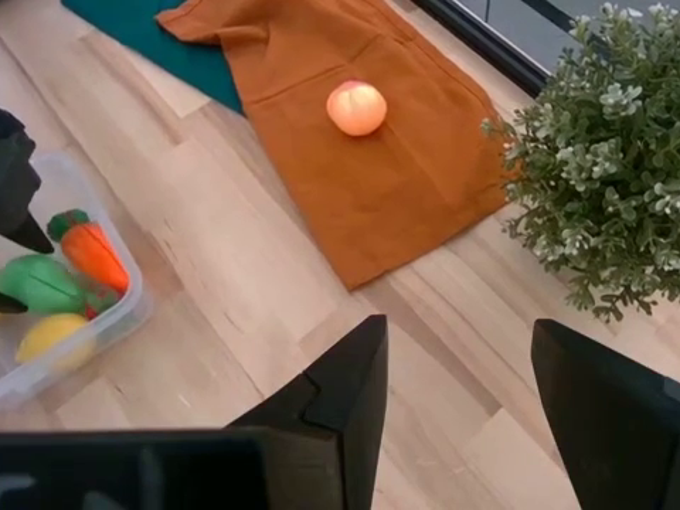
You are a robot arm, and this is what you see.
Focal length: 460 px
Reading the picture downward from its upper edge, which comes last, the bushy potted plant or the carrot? the carrot
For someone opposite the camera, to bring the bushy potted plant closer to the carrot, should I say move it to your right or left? right
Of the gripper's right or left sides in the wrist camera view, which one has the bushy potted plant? right
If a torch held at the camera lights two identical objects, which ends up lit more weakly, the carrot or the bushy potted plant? the carrot
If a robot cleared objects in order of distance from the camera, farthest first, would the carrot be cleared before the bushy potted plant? yes
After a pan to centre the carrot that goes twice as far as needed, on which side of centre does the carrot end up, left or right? right
